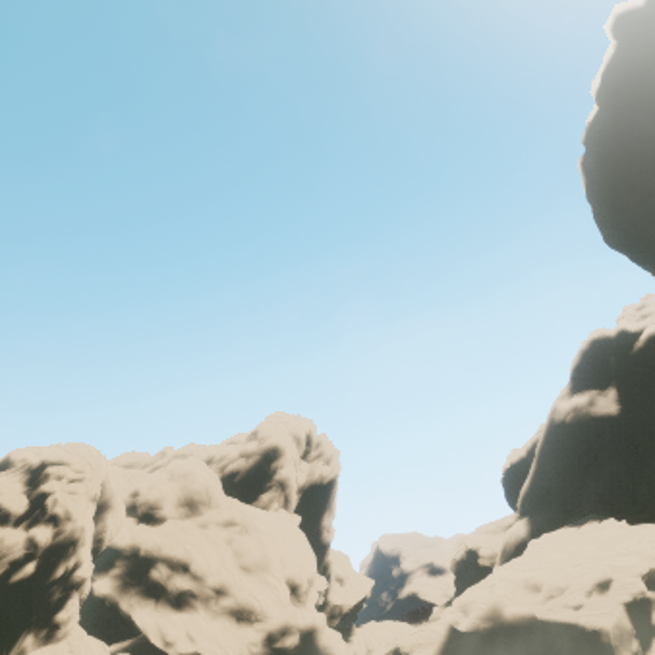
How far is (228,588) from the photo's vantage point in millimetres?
83805

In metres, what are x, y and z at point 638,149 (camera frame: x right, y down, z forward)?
(19.36, -11.12, 35.23)

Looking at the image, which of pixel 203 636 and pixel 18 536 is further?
pixel 203 636

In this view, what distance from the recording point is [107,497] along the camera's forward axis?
76.2 metres

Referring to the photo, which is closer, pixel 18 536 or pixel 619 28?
pixel 619 28

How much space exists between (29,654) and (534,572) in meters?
52.3

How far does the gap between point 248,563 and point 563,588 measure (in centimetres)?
3857

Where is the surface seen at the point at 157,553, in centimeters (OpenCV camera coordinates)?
(-2070, 2691, 8768)

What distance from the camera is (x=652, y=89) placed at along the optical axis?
33.6 metres

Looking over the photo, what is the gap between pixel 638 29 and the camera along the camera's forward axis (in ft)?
108

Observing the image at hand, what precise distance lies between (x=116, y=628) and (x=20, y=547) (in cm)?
2488

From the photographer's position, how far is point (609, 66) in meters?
36.2

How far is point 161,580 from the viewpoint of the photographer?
84.3m

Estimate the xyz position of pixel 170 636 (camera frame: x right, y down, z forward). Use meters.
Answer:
(-16.24, 32.00, 76.93)

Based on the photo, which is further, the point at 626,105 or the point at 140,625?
the point at 140,625

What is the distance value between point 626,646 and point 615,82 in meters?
54.0

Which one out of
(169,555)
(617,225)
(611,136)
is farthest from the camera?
(169,555)

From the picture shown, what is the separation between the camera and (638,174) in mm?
35643

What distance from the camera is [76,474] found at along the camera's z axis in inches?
2768

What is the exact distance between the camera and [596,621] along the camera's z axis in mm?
65321

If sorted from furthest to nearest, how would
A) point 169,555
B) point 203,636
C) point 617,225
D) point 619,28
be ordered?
1. point 169,555
2. point 203,636
3. point 617,225
4. point 619,28

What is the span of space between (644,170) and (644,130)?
260 cm

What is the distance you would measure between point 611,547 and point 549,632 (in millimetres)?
13367
